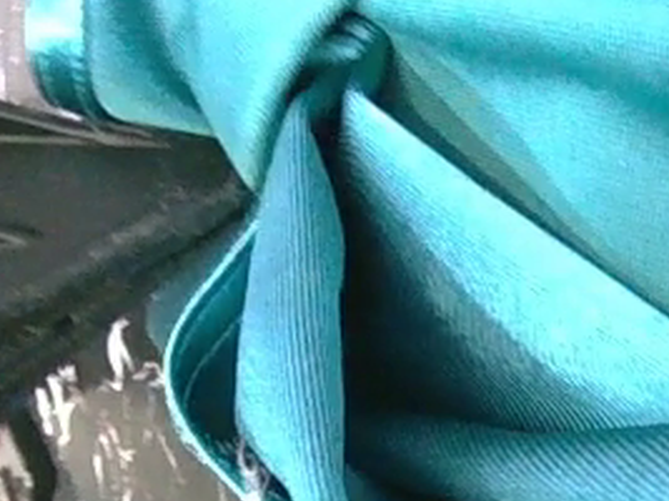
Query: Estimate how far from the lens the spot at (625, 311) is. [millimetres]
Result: Relative to the camera, the spot at (625, 311) sits at a depth of 109 mm.
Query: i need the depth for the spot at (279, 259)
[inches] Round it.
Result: The spot at (279, 259) sits 5 in from the camera.
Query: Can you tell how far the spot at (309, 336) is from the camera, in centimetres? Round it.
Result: The spot at (309, 336) is at a depth of 12 cm.
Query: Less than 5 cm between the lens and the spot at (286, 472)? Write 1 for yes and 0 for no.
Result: 0
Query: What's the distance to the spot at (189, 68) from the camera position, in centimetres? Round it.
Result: In camera coordinates, the spot at (189, 68) has a depth of 16 cm.
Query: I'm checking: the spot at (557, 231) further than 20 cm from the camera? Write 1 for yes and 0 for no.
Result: 0
